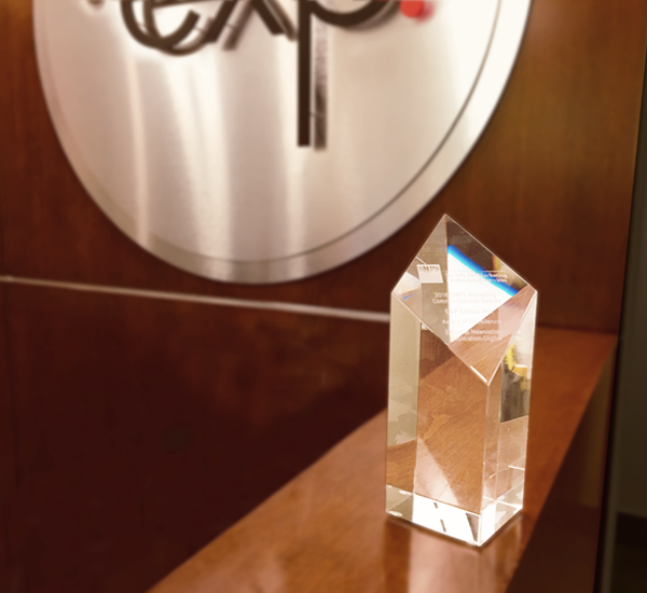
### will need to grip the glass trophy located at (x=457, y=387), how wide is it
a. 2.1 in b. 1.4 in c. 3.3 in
c

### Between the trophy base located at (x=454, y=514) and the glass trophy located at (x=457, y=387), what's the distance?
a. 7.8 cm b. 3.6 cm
a

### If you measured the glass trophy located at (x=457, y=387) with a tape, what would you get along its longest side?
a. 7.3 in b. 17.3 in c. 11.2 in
a

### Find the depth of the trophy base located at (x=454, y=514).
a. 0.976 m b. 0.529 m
b

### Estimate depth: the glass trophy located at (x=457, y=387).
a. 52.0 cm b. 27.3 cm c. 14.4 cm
a

